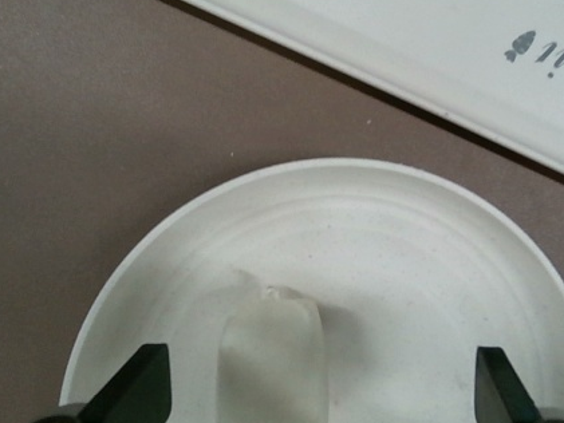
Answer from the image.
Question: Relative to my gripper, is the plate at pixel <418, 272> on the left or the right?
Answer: Confirmed: right.

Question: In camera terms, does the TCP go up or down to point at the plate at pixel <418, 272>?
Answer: In the picture, up.

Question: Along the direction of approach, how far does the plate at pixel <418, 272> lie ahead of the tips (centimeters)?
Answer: The plate at pixel <418, 272> is 4.8 cm ahead.

